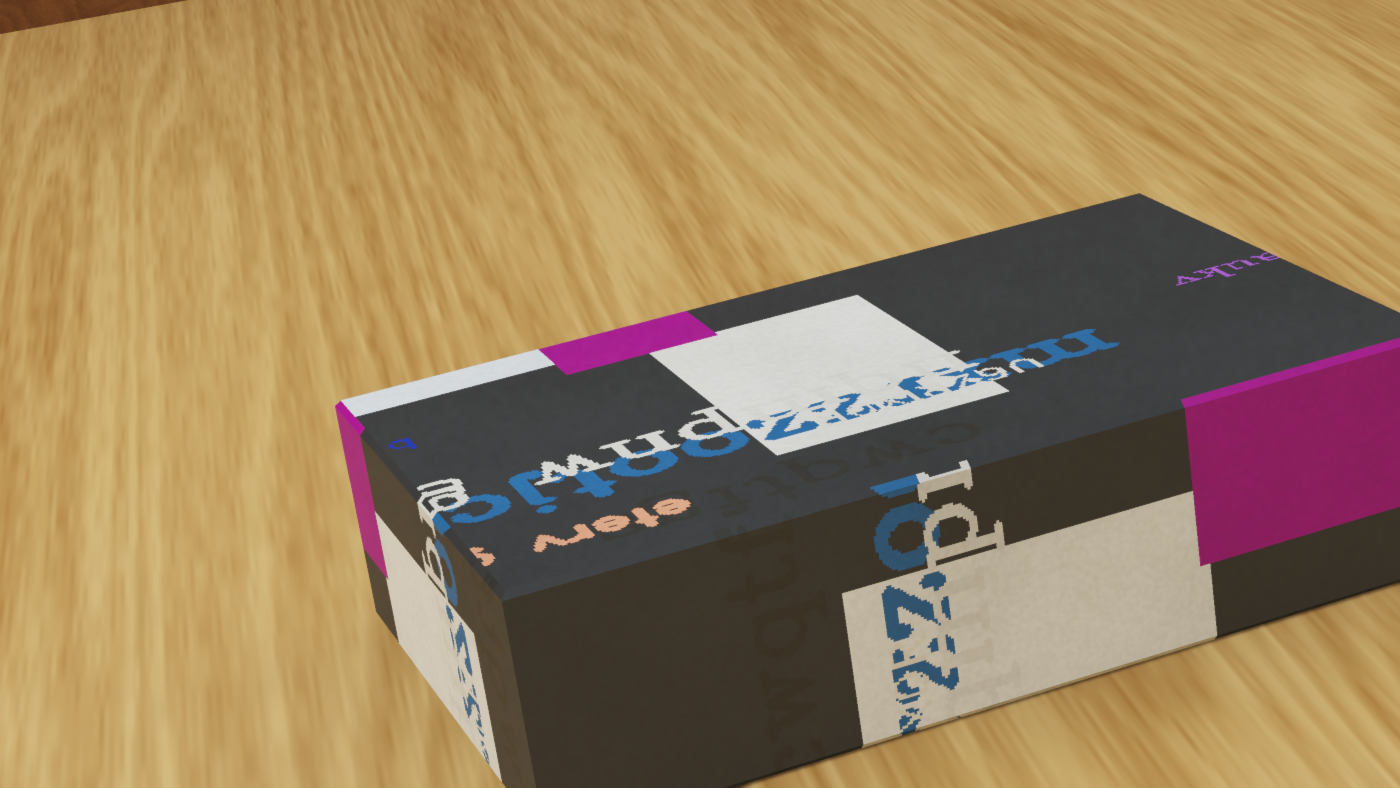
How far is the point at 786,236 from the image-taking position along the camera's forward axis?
21.39 inches

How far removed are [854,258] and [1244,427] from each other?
0.565 ft

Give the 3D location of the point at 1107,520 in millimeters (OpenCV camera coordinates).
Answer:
(48, 15, 357)

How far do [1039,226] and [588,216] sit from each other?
163mm

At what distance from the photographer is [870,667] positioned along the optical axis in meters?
0.351

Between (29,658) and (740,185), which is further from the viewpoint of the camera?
(740,185)

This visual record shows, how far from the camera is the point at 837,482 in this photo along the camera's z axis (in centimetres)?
34.8

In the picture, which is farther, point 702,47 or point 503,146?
point 702,47

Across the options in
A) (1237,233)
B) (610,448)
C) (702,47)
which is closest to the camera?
(610,448)

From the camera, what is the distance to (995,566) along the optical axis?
354 millimetres

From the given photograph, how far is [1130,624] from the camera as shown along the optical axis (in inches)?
14.26

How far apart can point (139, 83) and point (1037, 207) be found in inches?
10.90

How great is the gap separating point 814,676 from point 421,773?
0.167 feet

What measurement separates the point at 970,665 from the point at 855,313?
0.064 meters

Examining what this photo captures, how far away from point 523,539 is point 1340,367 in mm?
99

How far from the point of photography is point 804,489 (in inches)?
13.70

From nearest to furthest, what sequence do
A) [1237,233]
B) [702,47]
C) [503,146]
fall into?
[1237,233] < [503,146] < [702,47]

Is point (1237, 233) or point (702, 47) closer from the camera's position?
point (1237, 233)

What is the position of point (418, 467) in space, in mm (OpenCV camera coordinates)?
(-34, 9, 373)

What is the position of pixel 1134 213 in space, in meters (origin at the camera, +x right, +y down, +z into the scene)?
(0.060, -0.025, 0.425)

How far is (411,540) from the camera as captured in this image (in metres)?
0.374

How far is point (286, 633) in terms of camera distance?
411 mm

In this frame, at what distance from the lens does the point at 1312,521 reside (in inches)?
14.46
